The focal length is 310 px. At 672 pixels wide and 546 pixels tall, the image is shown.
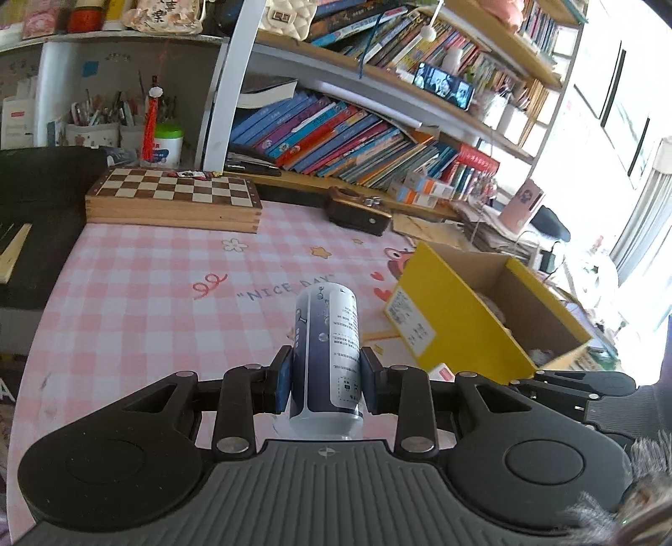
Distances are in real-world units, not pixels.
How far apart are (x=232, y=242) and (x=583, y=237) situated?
2.568 m

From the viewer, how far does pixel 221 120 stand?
0.497m

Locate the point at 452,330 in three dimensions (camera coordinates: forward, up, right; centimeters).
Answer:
(32.7, -5.6, 14.2)

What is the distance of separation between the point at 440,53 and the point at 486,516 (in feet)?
2.863

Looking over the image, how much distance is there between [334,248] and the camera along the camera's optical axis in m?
0.550

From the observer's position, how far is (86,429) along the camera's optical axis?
53mm

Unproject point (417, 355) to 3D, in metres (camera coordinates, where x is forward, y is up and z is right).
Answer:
(0.376, -0.095, 0.117)

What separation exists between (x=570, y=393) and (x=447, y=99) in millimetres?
718

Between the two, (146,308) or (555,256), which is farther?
(555,256)

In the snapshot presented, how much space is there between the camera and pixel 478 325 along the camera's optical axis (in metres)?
0.295

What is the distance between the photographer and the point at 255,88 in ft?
1.724

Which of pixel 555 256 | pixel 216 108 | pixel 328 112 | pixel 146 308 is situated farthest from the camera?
pixel 555 256

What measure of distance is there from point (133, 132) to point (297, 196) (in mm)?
432

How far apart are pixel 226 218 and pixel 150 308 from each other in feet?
0.686

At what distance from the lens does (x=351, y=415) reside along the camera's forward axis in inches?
4.47

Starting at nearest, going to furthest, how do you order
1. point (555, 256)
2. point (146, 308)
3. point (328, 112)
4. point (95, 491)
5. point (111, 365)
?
point (95, 491) < point (111, 365) < point (146, 308) < point (328, 112) < point (555, 256)

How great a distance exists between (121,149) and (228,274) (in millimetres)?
489

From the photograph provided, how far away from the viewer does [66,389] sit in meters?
0.193

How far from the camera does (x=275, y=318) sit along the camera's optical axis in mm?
364

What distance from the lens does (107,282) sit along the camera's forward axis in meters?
0.311

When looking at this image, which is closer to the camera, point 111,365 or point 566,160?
point 111,365

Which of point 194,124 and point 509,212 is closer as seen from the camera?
point 194,124

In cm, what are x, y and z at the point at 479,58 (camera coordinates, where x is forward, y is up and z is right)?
(63.1, 61.6, 43.1)
